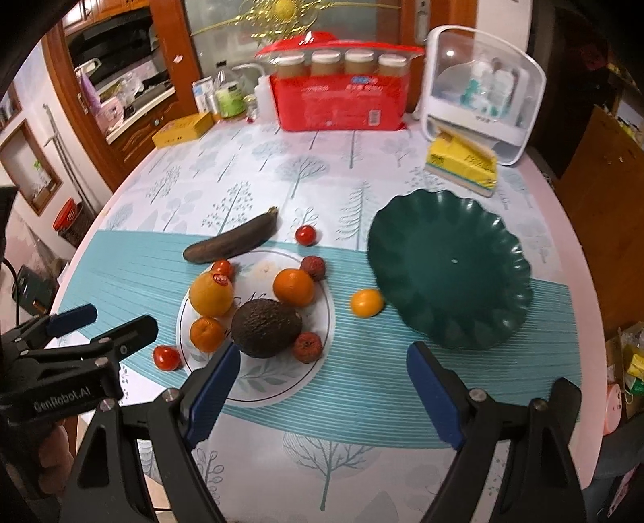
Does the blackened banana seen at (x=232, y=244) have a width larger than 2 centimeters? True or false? True.
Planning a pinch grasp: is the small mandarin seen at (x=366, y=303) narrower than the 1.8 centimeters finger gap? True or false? False.
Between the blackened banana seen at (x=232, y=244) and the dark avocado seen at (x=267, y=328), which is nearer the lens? The dark avocado.
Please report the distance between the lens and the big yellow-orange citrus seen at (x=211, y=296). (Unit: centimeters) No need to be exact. 25 centimeters.
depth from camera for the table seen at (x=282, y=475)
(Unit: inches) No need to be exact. 7 inches.
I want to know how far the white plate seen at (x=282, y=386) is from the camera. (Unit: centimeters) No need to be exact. 23 centimeters.
